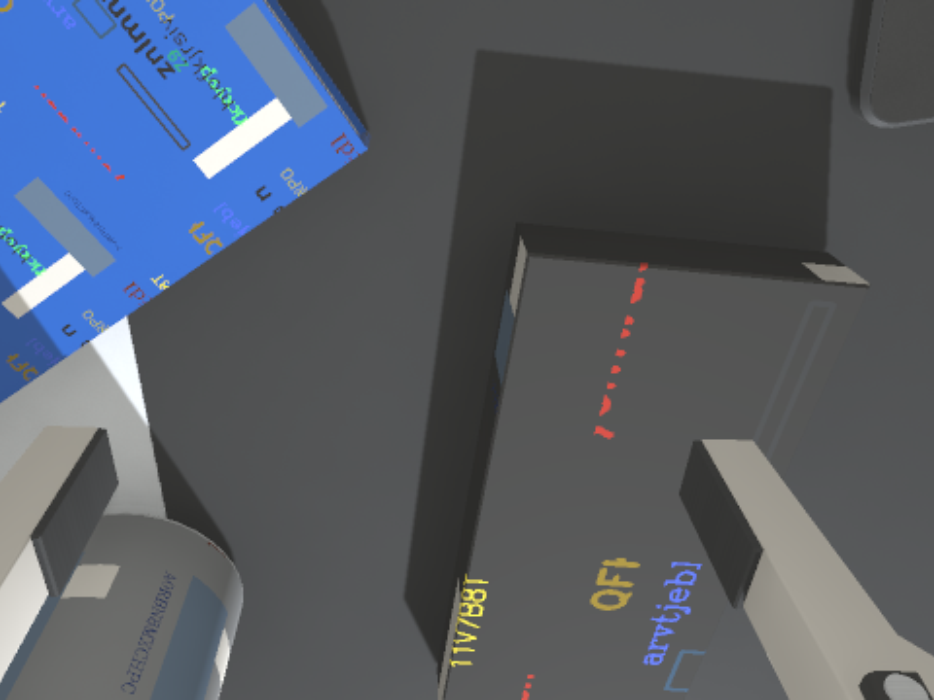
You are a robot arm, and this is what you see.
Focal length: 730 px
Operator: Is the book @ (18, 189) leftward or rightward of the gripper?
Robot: left
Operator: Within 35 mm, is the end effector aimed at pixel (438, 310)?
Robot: yes
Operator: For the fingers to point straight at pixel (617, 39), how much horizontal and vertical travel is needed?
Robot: right 54 mm, up 63 mm
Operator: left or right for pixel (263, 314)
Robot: left
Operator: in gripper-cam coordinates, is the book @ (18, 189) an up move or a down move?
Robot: up
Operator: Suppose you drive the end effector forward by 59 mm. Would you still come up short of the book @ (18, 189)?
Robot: yes
